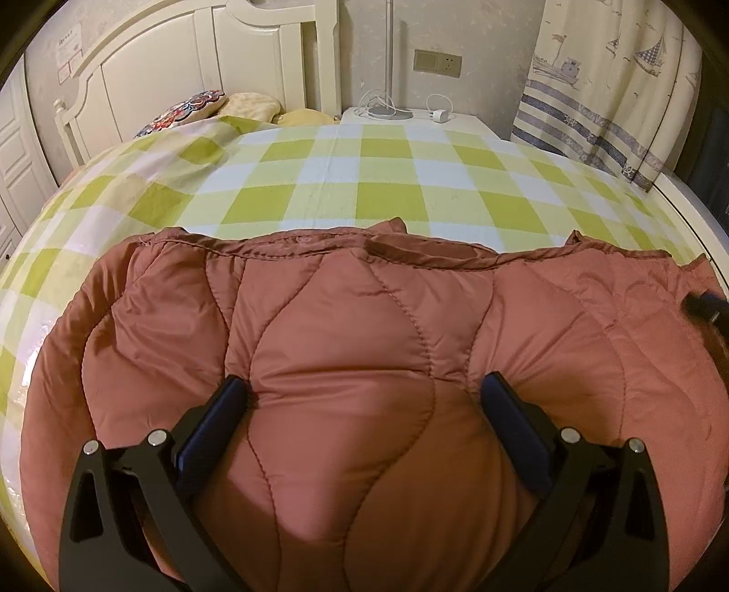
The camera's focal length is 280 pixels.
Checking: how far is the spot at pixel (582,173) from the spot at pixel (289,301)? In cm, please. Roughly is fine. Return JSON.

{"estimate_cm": 47}

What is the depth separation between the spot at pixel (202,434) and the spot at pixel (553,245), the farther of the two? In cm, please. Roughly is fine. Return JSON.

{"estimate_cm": 13}

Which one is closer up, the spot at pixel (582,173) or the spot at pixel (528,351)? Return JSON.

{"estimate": "spot at pixel (528,351)"}

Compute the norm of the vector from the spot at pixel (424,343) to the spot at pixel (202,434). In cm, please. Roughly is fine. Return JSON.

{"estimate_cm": 9}

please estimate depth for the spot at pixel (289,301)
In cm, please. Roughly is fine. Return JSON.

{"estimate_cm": 12}

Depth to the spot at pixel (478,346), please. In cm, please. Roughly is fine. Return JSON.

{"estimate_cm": 11}

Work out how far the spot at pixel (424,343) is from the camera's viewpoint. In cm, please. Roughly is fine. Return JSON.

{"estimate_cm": 11}

